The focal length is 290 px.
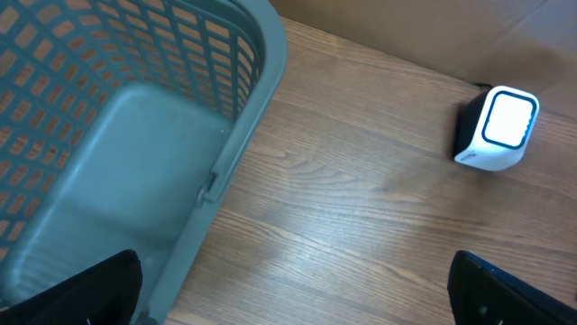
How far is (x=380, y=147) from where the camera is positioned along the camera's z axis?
0.519 metres

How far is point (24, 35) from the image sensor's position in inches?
12.41

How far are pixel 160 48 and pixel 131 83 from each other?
0.514 ft

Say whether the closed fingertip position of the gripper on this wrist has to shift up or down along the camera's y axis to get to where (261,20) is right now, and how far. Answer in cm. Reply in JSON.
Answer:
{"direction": "up", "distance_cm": 15.0}

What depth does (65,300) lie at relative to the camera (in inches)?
2.48

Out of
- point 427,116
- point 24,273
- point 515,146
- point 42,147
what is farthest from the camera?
point 427,116

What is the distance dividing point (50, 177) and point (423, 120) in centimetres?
61.6

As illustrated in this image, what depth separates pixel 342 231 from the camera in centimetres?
48.1

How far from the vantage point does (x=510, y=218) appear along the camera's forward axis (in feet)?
1.675

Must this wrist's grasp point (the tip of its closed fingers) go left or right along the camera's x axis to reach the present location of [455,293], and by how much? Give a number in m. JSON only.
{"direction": "right", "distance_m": 0.051}

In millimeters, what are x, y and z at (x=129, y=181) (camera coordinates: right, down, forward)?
(-254, 29, 460)

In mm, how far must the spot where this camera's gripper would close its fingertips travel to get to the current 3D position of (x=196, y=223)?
125

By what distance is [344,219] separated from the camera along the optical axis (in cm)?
48.6

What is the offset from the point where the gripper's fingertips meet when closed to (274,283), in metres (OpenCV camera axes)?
(-0.023, 0.153, 0.359)

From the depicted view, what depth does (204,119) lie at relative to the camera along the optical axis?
49.1 centimetres

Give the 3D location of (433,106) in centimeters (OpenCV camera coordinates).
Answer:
(26.8, -10.6, 54.6)

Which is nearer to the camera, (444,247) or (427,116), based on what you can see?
(444,247)

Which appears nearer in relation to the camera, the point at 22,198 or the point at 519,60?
the point at 22,198

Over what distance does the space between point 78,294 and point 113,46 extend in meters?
0.420

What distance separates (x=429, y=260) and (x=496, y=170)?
20.1 centimetres

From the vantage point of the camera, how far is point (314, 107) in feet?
1.724

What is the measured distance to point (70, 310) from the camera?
0.064 meters

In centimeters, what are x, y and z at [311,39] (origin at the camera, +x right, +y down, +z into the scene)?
(4.1, -23.7, 55.6)

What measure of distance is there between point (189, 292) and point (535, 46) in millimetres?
646

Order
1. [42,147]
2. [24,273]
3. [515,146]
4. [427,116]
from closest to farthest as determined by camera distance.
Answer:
[42,147]
[24,273]
[515,146]
[427,116]

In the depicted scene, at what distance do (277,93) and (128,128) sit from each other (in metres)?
0.256
